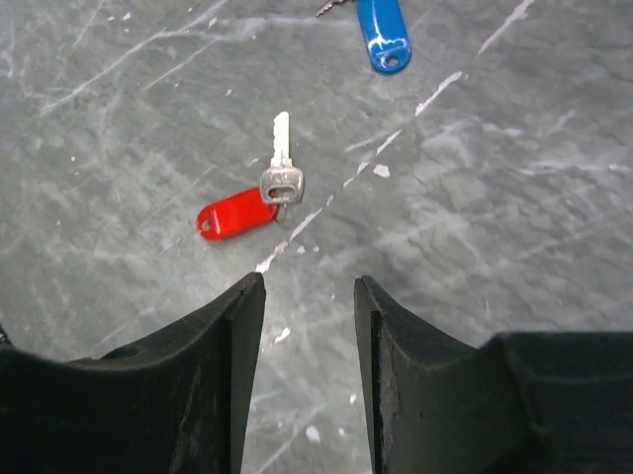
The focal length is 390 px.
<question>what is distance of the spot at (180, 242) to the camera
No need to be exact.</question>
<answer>232 millimetres</answer>
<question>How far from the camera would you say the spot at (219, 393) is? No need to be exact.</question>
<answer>79 millimetres</answer>
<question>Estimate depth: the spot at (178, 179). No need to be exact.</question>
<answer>236 millimetres</answer>
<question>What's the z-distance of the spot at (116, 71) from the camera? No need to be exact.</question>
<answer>257 millimetres</answer>
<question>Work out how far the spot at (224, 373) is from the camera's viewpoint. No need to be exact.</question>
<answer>84 millimetres</answer>
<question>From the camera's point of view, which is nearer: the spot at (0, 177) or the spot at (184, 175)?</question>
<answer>The spot at (184, 175)</answer>
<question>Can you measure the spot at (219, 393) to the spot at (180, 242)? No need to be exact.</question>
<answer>168 millimetres</answer>
